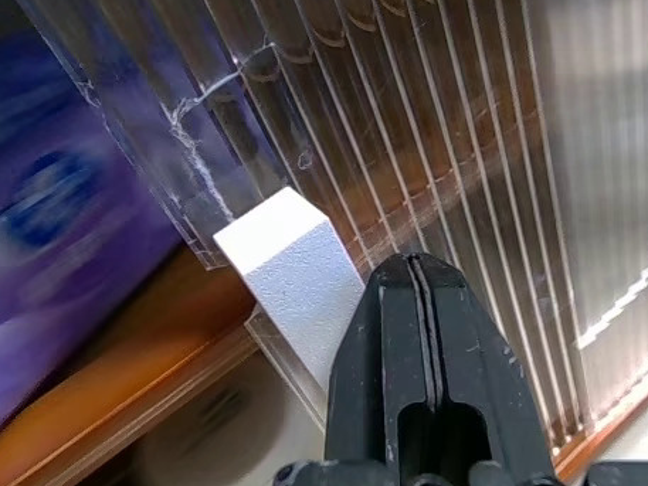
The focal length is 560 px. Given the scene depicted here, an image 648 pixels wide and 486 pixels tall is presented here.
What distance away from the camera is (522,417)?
0.069m

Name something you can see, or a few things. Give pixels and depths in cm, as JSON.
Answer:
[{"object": "small white handle", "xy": [282, 260], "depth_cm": 9.7}]

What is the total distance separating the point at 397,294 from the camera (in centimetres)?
9.0

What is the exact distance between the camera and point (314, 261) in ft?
0.327

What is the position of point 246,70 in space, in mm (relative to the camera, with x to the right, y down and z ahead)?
(-19, -42, 138)

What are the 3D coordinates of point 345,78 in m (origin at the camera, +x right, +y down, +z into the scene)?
(0.006, -0.045, 0.155)

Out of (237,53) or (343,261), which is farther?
(237,53)

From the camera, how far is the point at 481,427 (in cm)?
6.8

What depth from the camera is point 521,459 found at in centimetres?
6.5

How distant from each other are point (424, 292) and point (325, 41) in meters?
0.086

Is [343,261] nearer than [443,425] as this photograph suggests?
No

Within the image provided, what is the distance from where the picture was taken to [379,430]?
6.9 centimetres

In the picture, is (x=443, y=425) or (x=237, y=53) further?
(x=237, y=53)

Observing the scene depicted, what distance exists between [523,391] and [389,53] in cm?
11.6

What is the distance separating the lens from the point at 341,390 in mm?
77

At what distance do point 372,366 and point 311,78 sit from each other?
0.093 m

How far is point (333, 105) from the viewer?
15.5 cm
